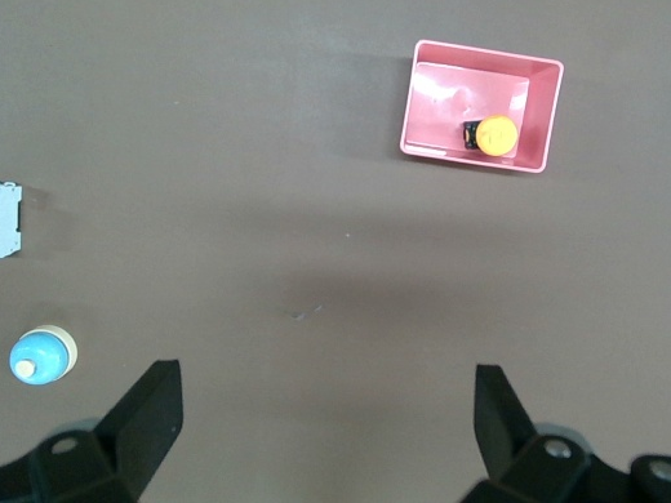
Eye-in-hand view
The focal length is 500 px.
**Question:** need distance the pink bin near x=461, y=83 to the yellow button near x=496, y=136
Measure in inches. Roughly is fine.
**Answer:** The distance is about 4 inches.

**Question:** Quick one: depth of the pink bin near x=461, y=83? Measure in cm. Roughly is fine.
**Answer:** Maybe 54 centimetres.

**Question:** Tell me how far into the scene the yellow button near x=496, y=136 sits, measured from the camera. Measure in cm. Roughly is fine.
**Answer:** About 47 centimetres.

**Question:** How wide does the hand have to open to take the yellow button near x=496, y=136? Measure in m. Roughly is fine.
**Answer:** 0.04 metres, roughly.

